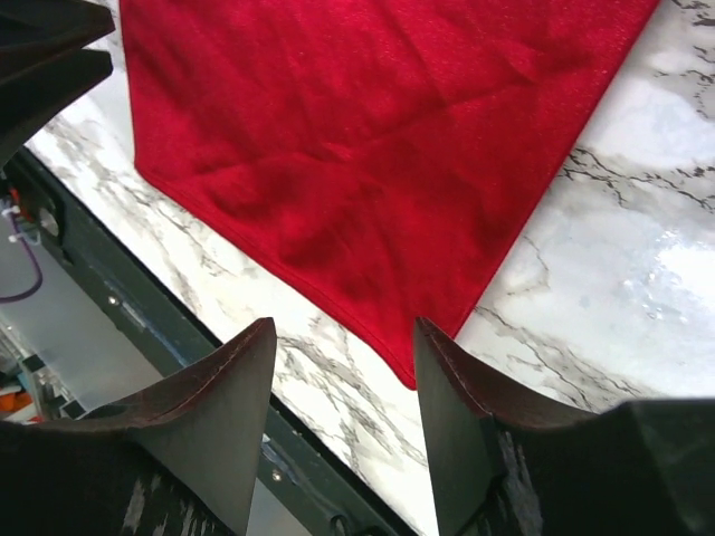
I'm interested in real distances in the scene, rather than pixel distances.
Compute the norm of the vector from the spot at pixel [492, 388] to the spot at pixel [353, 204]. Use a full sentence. From the spot at pixel [492, 388] to the spot at pixel [353, 204] it is 0.138 metres.
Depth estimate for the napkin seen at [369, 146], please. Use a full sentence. The napkin seen at [369, 146] has a depth from the camera of 0.191 metres.
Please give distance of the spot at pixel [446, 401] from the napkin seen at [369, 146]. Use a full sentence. The real-world distance between the spot at pixel [446, 401] and the napkin seen at [369, 146] is approximately 0.128 metres.
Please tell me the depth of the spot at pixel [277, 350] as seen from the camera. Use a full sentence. The spot at pixel [277, 350] lies at roughly 0.315 metres from the camera.
